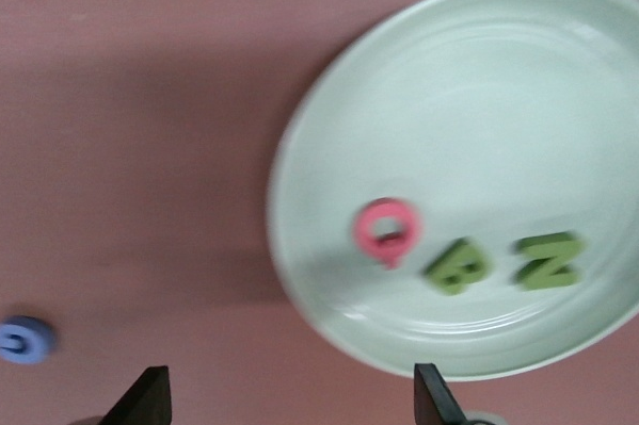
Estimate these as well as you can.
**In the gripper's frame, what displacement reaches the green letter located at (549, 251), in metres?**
0.132 m right / 0.037 m up / 0.055 m forward

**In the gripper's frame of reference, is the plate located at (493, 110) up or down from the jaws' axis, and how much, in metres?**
0.107 m up

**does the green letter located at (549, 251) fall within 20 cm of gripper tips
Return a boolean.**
True

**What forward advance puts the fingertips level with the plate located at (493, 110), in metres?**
0.037 m

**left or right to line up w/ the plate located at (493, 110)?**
Right

